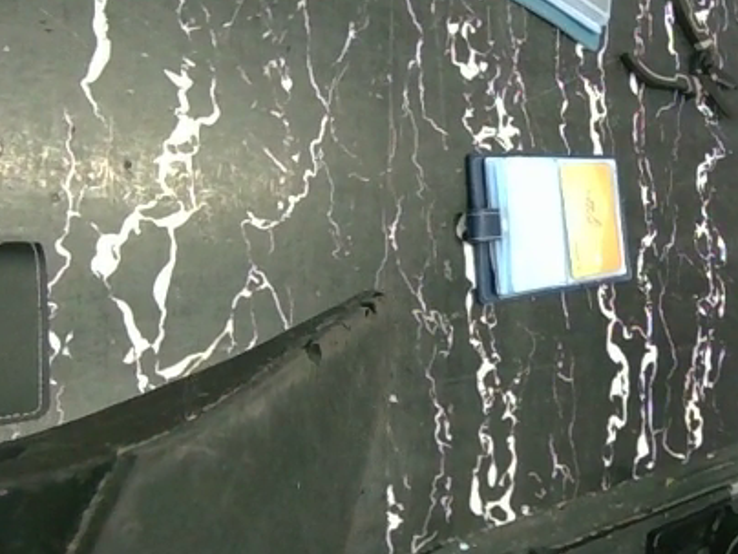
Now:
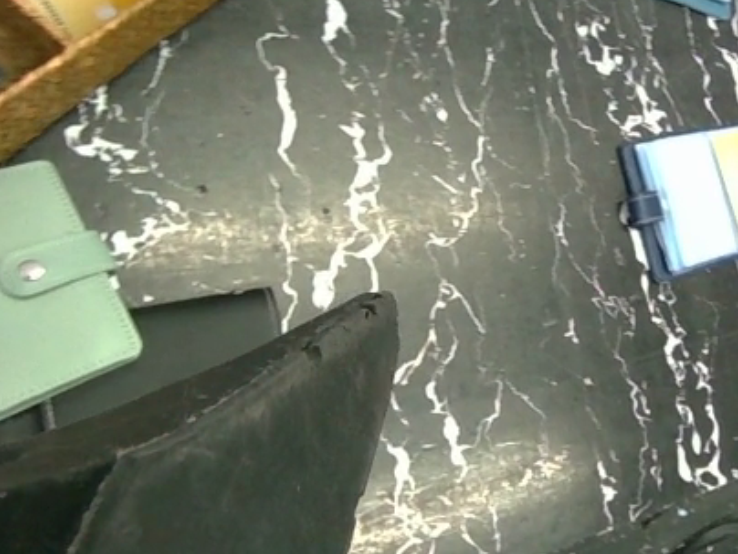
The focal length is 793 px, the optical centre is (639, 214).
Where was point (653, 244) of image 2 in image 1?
[485, 262]
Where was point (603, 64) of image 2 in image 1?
[467, 68]
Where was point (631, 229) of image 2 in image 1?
[465, 244]
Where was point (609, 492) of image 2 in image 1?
[394, 520]
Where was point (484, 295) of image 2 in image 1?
[298, 289]
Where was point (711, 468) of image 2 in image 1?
[502, 503]
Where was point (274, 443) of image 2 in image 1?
on the gripper
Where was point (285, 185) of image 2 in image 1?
[82, 125]
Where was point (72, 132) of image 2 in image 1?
out of view
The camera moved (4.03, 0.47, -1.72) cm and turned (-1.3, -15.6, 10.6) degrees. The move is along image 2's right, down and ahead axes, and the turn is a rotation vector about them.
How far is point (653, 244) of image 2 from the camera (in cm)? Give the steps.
In image 1: (485, 262)
Lens distortion: small
With the camera's turn undone = (485, 262) rotated by (1.3, 15.6, -10.6) degrees = (711, 251)
Shift in x = 711 − 653 = 58 px
Pixels from centre = 711 − 639 = 72 px
Depth = (focal length × move right − pixels from centre × move ahead) / shift = (793 × 4.03 − 72 × (-1.72)) / 58 = (3195.79 − (-123.84)) / 58 = 3319.63 / 58 = 57.2 cm
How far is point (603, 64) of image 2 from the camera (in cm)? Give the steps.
In image 1: (467, 68)
Lens distortion: small
With the camera's turn undone = (467, 68) rotated by (1.3, 15.6, -10.6) degrees = (659, 67)
Shift in x = 659 − 603 = 56 px
Pixels from centre = 659 − 639 = 20 px
Depth = (focal length × move right − pixels from centre × move ahead) / shift = (793 × 4.03 − 20 × (-1.72)) / 56 = (3195.79 − (-34.4)) / 56 = 3230.19 / 56 = 57.7 cm
